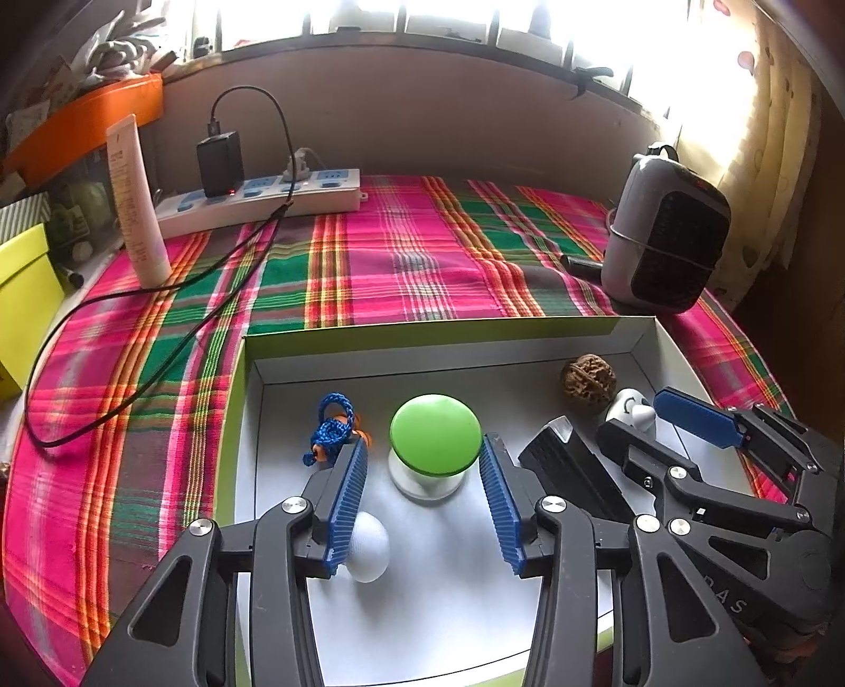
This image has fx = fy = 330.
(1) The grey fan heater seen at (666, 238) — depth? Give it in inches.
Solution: 7.1 inches
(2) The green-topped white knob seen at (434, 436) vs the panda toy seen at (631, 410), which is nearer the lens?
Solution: the green-topped white knob
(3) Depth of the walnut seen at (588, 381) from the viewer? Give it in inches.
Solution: 5.8 inches
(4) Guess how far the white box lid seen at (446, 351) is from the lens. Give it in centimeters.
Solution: 15.9 centimeters
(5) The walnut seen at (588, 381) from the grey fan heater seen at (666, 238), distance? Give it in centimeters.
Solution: 14.6 centimeters
